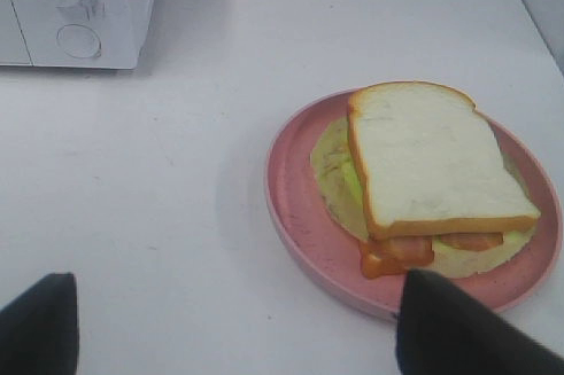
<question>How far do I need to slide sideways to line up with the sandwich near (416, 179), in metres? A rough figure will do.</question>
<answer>Right: 0.13 m.</answer>
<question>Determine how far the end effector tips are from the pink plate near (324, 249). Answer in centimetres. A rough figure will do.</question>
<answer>30 cm.</answer>
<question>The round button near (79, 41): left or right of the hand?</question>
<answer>Left.</answer>
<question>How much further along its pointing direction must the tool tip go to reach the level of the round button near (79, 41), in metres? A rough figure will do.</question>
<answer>0.40 m.</answer>
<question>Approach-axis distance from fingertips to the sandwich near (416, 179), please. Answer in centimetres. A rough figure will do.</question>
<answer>26 cm.</answer>
